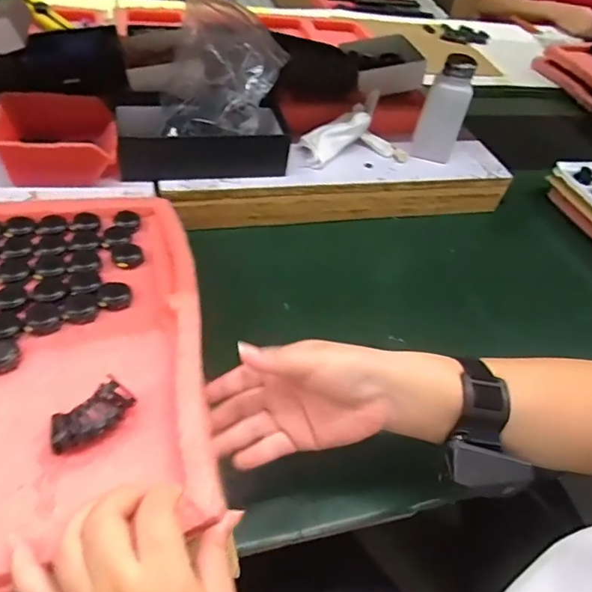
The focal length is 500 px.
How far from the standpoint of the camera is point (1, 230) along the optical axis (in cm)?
49.2

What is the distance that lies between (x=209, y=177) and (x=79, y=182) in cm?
15.0

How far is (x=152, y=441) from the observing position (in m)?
0.343

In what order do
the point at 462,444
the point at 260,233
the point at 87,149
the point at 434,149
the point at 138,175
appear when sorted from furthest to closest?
the point at 434,149, the point at 260,233, the point at 138,175, the point at 87,149, the point at 462,444

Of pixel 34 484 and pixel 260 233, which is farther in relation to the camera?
pixel 260 233

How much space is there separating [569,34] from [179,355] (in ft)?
4.822

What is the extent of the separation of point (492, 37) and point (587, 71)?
0.984 feet

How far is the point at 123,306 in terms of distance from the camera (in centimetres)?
44.4

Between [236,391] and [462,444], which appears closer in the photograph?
[462,444]

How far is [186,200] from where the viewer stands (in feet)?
1.986

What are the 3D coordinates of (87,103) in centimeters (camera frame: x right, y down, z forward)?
(-24.8, -22.9, 58.9)

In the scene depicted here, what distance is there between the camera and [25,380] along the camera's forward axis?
0.379m

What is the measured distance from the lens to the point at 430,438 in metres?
0.386

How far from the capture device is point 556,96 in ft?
3.649

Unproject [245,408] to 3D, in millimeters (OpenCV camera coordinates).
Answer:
(-39, 87, 388)

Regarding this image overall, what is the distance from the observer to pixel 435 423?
38.0 cm

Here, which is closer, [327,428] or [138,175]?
[327,428]

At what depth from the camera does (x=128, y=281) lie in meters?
0.477

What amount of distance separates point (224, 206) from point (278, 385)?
30.4 cm

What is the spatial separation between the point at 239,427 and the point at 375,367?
0.358 ft

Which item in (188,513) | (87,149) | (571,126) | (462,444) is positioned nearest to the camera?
(188,513)

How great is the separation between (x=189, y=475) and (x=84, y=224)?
0.320 m

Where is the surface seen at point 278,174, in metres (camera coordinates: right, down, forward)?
(-0.023, -0.154, 0.633)
